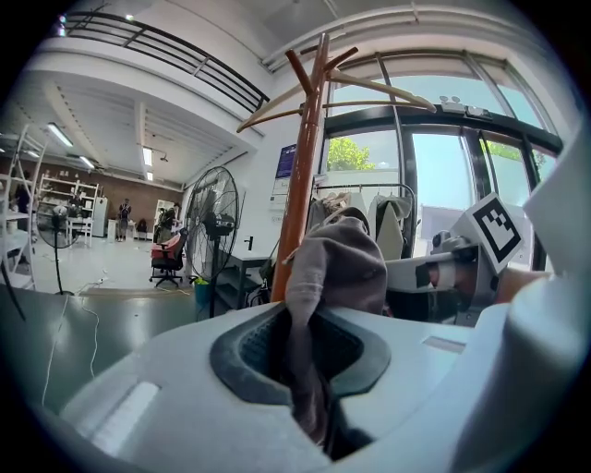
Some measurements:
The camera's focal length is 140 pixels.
Please tell me the depth of pixel (245, 192) as seen from the camera.
(a) 3 feet
(b) 2 feet
(c) 1 foot
(d) 7 feet

d

Going by depth from the camera, is pixel (200, 153) the nearer one relative to the rack near (304, 166)?
(a) No
(b) Yes

a

What is the direct line distance between the rack near (304, 166) and pixel (405, 187)?
(a) 2 feet
(b) 3 feet

b

Tell me if pixel (405, 187) is farther away than pixel (324, 127).
(a) No
(b) Yes

a

What is the true 3D distance from pixel (200, 153) to pixel (323, 164)?
(a) 6 feet
(b) 10 feet

b

